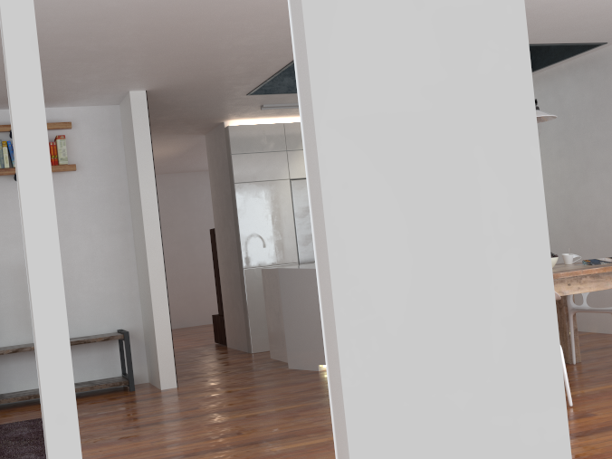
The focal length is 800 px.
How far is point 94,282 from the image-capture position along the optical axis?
6974 millimetres

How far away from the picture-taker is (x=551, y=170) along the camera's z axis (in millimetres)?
7918

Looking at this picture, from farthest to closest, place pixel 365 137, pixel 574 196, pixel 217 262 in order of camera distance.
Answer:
1. pixel 217 262
2. pixel 574 196
3. pixel 365 137

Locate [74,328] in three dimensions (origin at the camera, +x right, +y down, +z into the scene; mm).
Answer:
(-2021, 861, 6885)

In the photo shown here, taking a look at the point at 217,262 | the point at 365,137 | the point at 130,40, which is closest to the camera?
the point at 365,137

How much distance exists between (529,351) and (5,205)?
529 centimetres

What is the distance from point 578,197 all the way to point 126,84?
13.9ft

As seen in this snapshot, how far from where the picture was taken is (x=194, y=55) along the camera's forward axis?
5.77 meters

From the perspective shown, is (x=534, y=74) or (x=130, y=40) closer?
(x=130, y=40)

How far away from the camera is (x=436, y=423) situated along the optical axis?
2497 mm

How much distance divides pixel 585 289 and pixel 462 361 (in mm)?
2858

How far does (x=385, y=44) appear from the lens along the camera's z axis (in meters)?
2.51

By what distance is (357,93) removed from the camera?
247 centimetres

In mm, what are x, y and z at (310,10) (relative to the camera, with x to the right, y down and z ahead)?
(11, -652, 2426)

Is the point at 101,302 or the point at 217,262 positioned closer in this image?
the point at 101,302

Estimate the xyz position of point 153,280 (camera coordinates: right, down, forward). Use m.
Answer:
(-1.27, 0.42, 6.63)

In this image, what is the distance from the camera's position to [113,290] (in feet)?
23.1

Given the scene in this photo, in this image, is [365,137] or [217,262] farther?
[217,262]

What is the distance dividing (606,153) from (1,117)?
5.26 meters

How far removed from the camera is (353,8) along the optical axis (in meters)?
2.48

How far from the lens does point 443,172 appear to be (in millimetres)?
2560

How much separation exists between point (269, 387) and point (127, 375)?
143 cm

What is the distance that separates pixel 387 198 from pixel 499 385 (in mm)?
704
